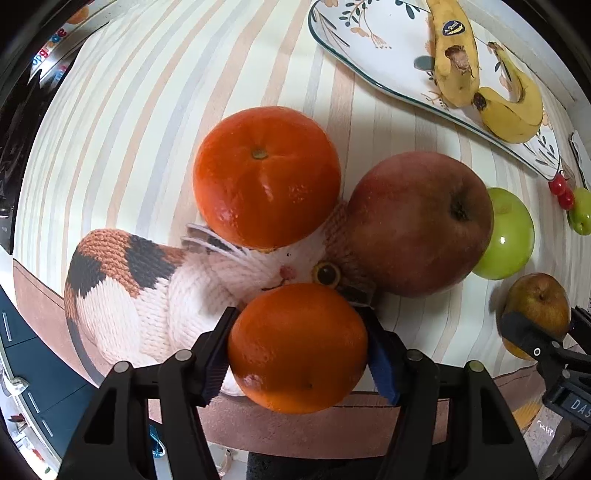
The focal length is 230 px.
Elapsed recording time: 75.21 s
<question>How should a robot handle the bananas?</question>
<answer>Gently, without squeezing hard.</answer>
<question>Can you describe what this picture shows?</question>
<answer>Seen from a gripper's camera, oranges, apples and other fruit sit on a striped surface with a cat design, next to a patterned plate holding bananas.</answer>
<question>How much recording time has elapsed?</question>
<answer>The elapsed recording time is 75.21 s.</answer>
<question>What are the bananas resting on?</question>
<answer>The bananas are on a white plate with a leafy pattern.</answer>
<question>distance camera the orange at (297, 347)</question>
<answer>Roughly 78 millimeters.</answer>
